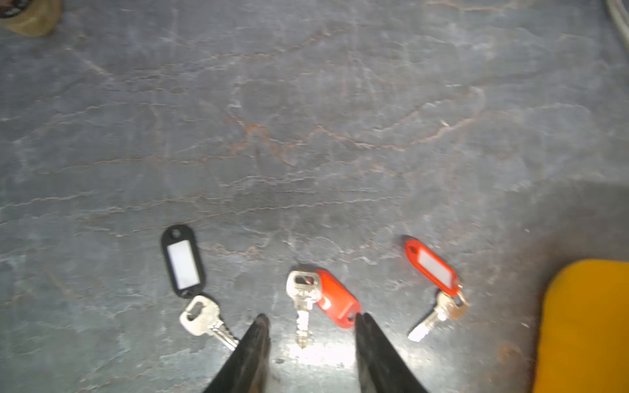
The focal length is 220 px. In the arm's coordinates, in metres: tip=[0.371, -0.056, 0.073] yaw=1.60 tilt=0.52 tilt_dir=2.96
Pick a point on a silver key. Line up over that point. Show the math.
Silver key: at (304, 281)
Going straight down, the gripper lands at: (301, 276)
Error right in the picture ≈ 0.002 m
Error up in the picture ≈ -0.004 m
Picture right, in the arm's axes = (cos(yaw), sin(yaw)) = (cos(1.60), sin(1.60)) = (-0.029, 1.000)
Picture up, in the arm's axes = (-sin(yaw), cos(yaw)) = (-1.000, -0.029)
Move = error right * picture right + error up * picture up = 0.002 * (-0.029, 1.000) + (-0.004) * (-1.000, -0.029) = (0.004, 0.002) m
Target = tip + move = (0.371, -0.056) + (0.004, 0.002) = (0.375, -0.054) m
Length of the move = sqrt(0.004^2 + 0.002^2) = 0.004 m
Already lined up (within 0.02 m)? 0.004 < 0.02, so yes
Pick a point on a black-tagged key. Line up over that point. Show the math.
Black-tagged key: at (180, 249)
Going straight down, the gripper lands at: (301, 276)
Error right in the picture ≈ -0.085 m
Error up in the picture ≈ 0.021 m
Picture right, in the arm's axes = (cos(yaw), sin(yaw)) = (cos(1.60), sin(1.60)) = (-0.029, 1.000)
Picture up, in the arm's axes = (-sin(yaw), cos(yaw)) = (-1.000, -0.029)
Move = error right * picture right + error up * picture up = -0.085 * (-0.029, 1.000) + 0.021 * (-1.000, -0.029) = (-0.019, -0.086) m
Target = tip + move = (0.371, -0.056) + (-0.019, -0.086) = (0.352, -0.142) m
Length of the move = sqrt((-0.019)^2 + (-0.086)^2) = 0.088 m
Already lined up (within 0.02 m)? 0.088 >= 0.02, so no
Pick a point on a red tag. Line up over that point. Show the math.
Red tag: at (429, 264)
Going straight down, the gripper lands at: (301, 276)
Error right in the picture ≈ 0.094 m
Error up in the picture ≈ 0.006 m
Picture right, in the arm's axes = (cos(yaw), sin(yaw)) = (cos(1.60), sin(1.60)) = (-0.029, 1.000)
Picture up, in the arm's axes = (-sin(yaw), cos(yaw)) = (-1.000, -0.029)
Move = error right * picture right + error up * picture up = 0.094 * (-0.029, 1.000) + 0.006 * (-1.000, -0.029) = (-0.009, 0.094) m
Target = tip + move = (0.371, -0.056) + (-0.009, 0.094) = (0.362, 0.038) m
Length of the move = sqrt((-0.009)^2 + 0.094^2) = 0.094 m
Already lined up (within 0.02 m)? 0.094 >= 0.02, so no
